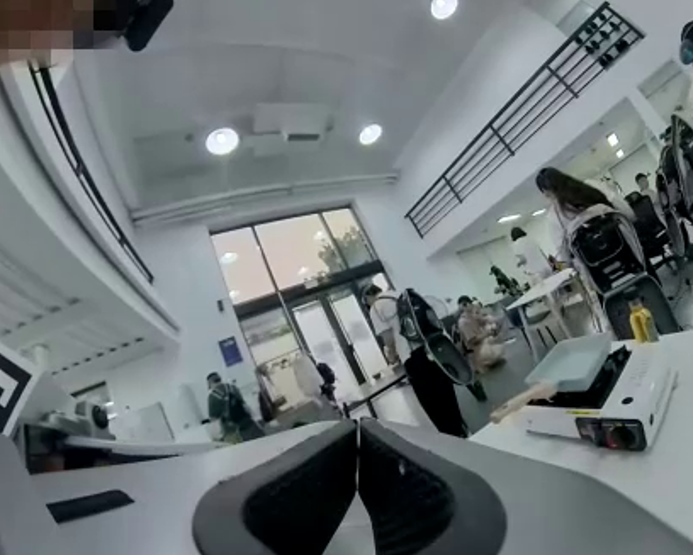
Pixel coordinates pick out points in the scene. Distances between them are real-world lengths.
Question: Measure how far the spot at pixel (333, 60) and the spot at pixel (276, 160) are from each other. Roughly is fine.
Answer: 209 cm

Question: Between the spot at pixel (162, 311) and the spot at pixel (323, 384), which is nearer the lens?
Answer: the spot at pixel (162, 311)

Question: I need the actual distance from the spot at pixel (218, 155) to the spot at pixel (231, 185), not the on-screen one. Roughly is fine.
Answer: 70 cm

